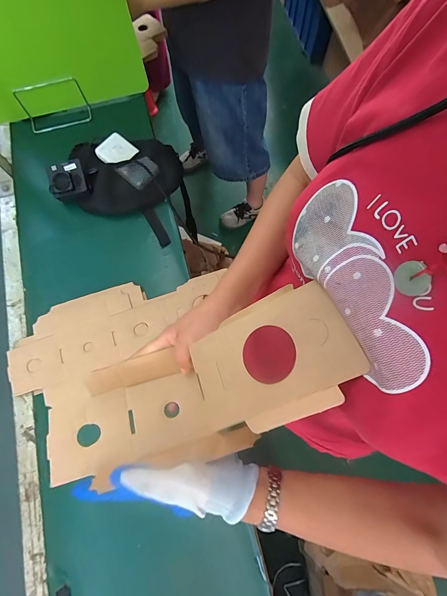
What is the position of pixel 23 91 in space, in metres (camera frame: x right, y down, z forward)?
(-0.476, -0.491, 0.700)

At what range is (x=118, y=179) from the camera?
0.66m

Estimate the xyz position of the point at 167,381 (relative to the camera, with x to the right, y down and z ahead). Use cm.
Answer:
(-7.7, 11.5, 40.4)

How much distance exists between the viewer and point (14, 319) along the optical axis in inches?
24.11

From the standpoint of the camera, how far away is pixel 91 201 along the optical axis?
67.0cm

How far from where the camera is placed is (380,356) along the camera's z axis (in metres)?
0.21

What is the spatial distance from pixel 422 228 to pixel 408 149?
0.174 ft

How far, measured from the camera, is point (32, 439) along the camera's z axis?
0.55 meters

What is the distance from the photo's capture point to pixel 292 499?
12.90 inches

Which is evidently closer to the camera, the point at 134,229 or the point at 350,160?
the point at 350,160

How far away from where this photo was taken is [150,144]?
0.69 m

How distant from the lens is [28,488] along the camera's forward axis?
0.53m

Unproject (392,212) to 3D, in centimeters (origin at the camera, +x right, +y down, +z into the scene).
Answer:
(11.1, -5.6, 19.3)

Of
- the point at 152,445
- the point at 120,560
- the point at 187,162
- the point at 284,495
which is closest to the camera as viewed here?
the point at 284,495

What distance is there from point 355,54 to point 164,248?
127.1 cm

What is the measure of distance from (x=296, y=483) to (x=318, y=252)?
10.59 inches

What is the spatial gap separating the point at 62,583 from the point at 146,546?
0.14 meters

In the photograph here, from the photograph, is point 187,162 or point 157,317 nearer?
point 157,317

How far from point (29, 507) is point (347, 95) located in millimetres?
761

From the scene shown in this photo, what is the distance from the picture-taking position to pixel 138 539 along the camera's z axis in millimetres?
502

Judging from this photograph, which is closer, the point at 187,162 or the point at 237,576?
the point at 237,576

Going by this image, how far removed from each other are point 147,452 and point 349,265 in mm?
321

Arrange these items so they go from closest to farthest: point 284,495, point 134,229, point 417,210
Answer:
point 417,210, point 284,495, point 134,229
